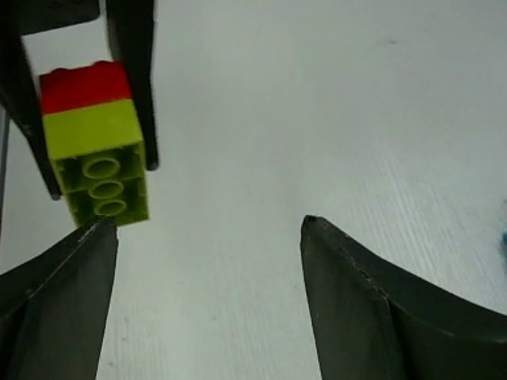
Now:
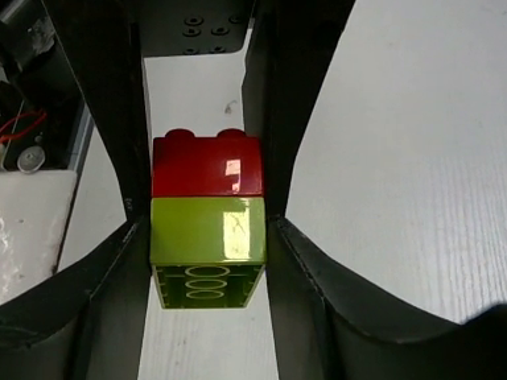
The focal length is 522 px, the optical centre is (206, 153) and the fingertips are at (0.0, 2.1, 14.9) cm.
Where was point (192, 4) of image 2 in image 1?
out of view
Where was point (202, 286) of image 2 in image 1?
[104, 195]
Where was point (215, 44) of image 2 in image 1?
[78, 12]
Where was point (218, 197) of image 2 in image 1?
[96, 104]
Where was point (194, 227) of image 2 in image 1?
[80, 129]
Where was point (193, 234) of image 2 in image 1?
[80, 133]
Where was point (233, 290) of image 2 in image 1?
[132, 197]
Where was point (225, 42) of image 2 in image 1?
[85, 10]
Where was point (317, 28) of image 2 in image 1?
out of view
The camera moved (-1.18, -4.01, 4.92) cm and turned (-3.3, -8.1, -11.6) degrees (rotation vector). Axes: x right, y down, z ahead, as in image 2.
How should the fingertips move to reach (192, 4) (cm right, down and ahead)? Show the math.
Same point in image 1: out of view, so can't triangulate
Depth ≈ 15.9 cm
Right of the camera = (x - centre x) × depth / focal length = (192 - 206) × 15.9 / 522 = -0.4 cm
Down from the camera = (y - centre y) × depth / focal length = (4 - 153) × 15.9 / 522 = -4.5 cm
Offset = (right, down, depth) - fingertips = (-0.4, -4.5, 15.9) - (0.0, 2.1, 14.9) = (-0.4, -6.6, 1.0) cm
Between the fingers? no
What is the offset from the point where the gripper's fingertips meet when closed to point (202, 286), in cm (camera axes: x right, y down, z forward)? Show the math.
Same point in image 1: (104, 195)
Lens distortion: small
Without the rotation = (104, 195) rotated by (3.3, 8.1, 11.6) degrees = (176, 151)
Parallax in y = 151 - 286 = -135 px
Pixels from centre = 151 - 153 = -2 px
Depth = (focal length × move down - pixels from centre × move ahead) / parallax = (522 × (-4.01) - (-2) × 4.92) / (-135) = (-2093.22 - (-9.84)) / (-135) = -2083.38 / (-135) = 15.4 cm
Right of the camera = (x - centre x) × depth / focal length = (202 - 206) × 15.4 / 522 = -0.1 cm
Down from the camera = (y - centre y) × depth / focal length = (286 - 153) × 15.4 / 522 = 3.9 cm
Offset = (right, down, depth) - fingertips = (-0.1, 3.9, 15.4) - (0.0, 2.1, 14.9) = (-0.1, 1.8, 0.5) cm
Between the fingers? maybe
